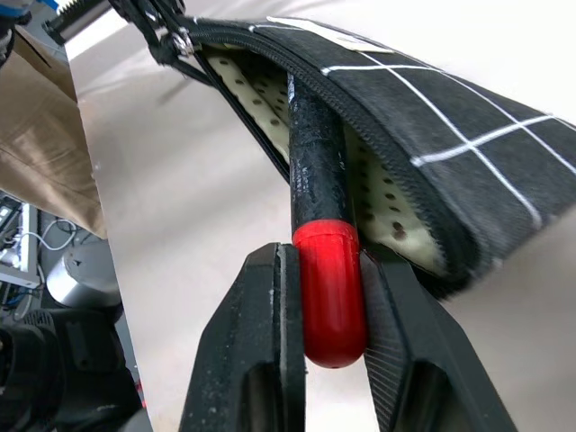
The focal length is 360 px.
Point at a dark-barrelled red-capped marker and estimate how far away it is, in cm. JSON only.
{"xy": [325, 234], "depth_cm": 8.9}
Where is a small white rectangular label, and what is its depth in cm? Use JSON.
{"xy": [356, 47], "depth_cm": 13.4}
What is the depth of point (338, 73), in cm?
10.8
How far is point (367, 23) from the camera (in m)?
0.239
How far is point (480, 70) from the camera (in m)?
0.188
